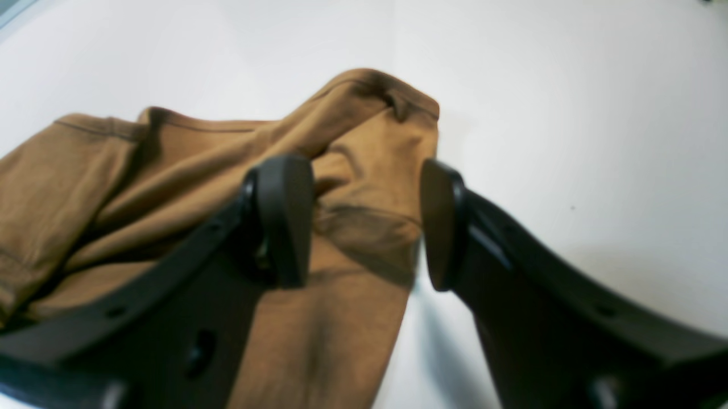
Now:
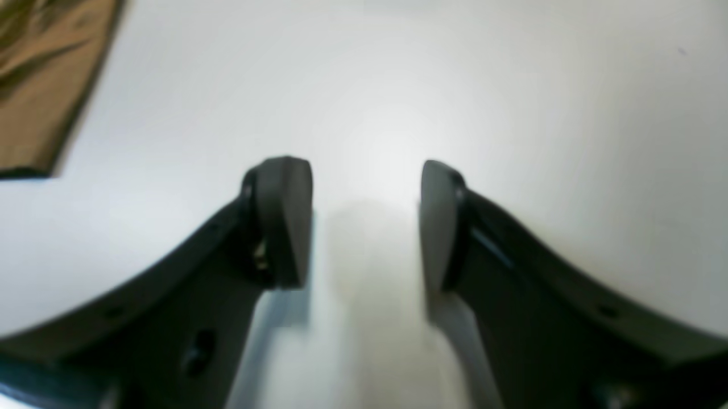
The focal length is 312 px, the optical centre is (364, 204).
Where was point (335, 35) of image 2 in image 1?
hidden
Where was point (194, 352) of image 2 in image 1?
on the gripper
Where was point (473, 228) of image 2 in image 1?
on the gripper
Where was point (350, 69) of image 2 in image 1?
hidden
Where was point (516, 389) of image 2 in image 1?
on the gripper
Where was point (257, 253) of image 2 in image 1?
on the gripper
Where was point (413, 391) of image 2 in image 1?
out of view
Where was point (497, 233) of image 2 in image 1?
on the gripper
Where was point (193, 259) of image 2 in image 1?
on the gripper
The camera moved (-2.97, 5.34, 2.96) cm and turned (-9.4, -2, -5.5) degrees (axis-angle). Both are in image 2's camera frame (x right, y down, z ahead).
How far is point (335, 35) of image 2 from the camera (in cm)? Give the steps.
In image 1: hidden, so can't triangulate
Estimated depth ≈ 15.1 cm
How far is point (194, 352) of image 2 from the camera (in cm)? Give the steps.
In image 1: it moves with the camera, so can't triangulate
Estimated depth ≈ 6.3 cm
